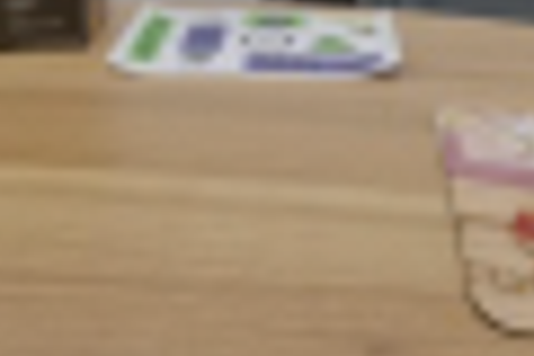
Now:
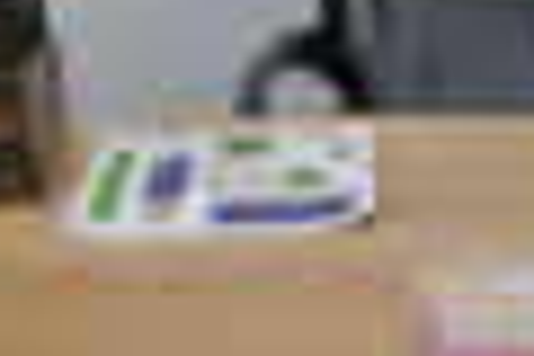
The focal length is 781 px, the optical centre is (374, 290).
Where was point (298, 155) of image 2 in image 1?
[324, 30]
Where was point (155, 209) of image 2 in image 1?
[192, 56]
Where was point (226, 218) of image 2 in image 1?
[261, 65]
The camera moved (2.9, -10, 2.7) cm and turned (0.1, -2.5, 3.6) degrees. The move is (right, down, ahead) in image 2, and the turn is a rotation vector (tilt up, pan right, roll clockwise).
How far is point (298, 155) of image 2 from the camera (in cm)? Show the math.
In image 1: (324, 30)
Lens distortion: too large to triangulate
Depth ≈ 54.8 cm
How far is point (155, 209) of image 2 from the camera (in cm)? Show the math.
In image 1: (192, 56)
Lens distortion: too large to triangulate
Depth ≈ 49.1 cm
